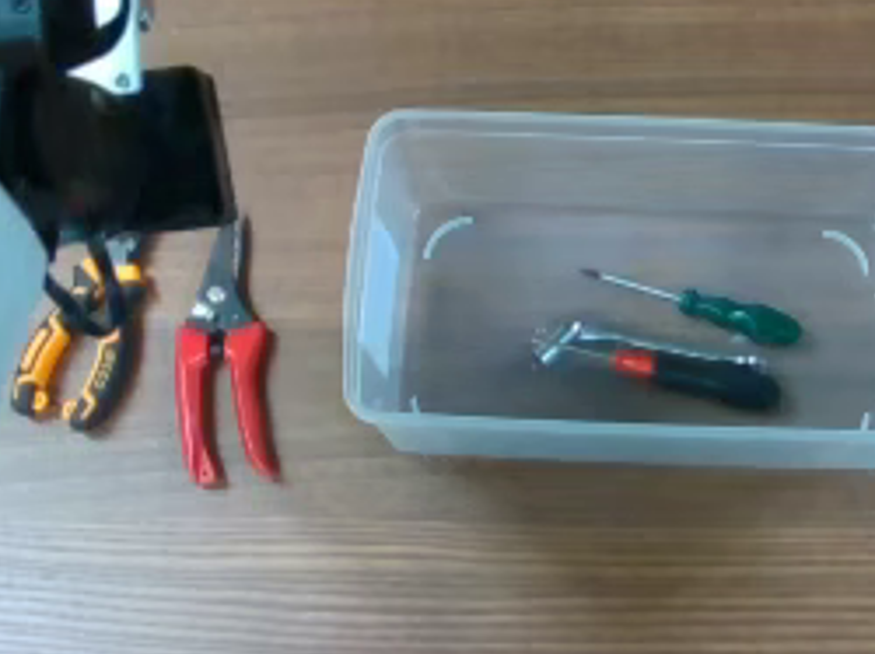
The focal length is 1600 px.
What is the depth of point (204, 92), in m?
0.673
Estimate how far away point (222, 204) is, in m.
0.677
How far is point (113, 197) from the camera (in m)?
0.628
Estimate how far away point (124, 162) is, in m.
0.622
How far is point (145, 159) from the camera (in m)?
0.647
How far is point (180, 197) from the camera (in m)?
0.677
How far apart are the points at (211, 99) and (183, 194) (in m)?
0.042
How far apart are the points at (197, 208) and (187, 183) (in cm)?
1.1
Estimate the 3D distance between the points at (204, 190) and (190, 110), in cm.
3.4
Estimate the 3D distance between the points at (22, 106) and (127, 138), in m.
0.122
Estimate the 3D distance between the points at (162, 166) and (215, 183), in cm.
2.3
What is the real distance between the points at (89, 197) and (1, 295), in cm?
12.1
